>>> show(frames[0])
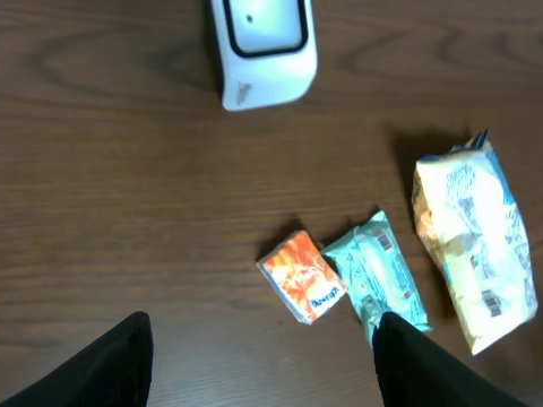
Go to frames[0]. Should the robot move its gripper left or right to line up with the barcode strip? Right.
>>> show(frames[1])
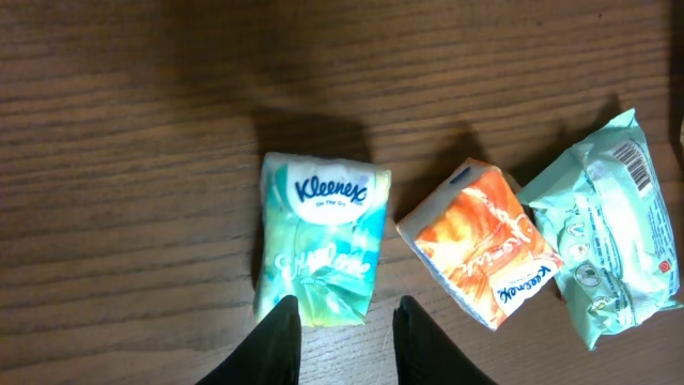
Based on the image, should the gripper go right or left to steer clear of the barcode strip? Left.
